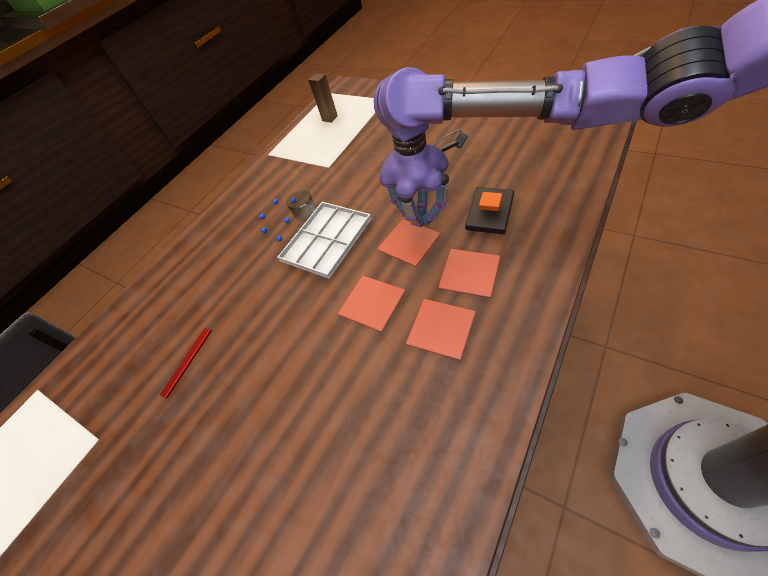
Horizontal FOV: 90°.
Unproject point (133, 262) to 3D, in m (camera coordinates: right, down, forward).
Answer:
(-1.471, -0.150, 2.241)

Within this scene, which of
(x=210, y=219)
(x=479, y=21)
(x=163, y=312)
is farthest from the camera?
(x=479, y=21)

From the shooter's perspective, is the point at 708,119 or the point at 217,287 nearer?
the point at 217,287

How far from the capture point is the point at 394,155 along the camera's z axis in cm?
70.8

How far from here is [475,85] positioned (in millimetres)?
592

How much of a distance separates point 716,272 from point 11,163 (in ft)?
10.783

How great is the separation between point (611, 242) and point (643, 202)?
305 millimetres

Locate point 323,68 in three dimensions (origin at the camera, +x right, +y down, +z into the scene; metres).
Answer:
(-0.514, -1.864, 3.240)

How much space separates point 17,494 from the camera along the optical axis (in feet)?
2.318

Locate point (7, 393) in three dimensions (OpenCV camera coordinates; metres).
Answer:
(-1.398, 0.392, 1.417)

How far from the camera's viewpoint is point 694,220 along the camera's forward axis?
1703 mm

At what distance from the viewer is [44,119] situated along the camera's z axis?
1978 millimetres

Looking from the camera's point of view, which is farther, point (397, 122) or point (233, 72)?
point (233, 72)

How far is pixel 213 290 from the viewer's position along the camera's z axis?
36.14 inches

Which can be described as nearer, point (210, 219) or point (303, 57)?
point (210, 219)

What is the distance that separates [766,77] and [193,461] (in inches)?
40.29

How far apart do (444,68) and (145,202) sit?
234.1cm

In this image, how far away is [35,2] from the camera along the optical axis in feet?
5.614

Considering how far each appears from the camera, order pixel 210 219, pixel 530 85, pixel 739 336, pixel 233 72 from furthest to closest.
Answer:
1. pixel 233 72
2. pixel 739 336
3. pixel 210 219
4. pixel 530 85

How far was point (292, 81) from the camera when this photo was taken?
320.7 centimetres

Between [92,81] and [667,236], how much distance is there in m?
3.079

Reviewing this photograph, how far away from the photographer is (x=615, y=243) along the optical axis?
67.29 inches

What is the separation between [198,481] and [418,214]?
2.101ft
